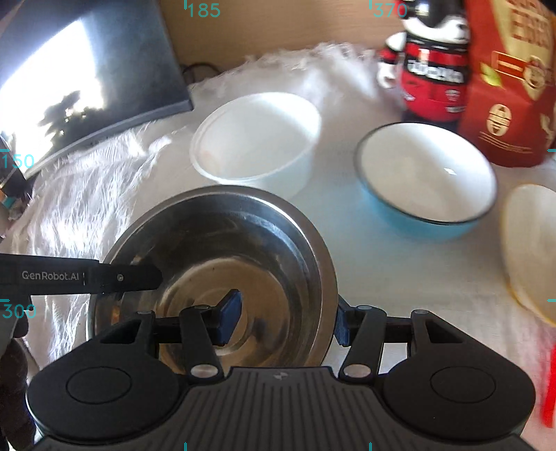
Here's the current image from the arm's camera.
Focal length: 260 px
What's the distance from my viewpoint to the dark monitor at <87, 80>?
310 millimeters.
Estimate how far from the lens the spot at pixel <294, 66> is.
341 millimeters.
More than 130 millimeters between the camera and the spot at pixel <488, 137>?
Yes.
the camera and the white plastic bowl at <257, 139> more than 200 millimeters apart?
Yes.
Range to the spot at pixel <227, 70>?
406 millimeters.
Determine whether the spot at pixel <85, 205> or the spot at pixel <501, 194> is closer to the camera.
The spot at pixel <501, 194>.
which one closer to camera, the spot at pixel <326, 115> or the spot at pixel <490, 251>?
The spot at pixel <490, 251>.
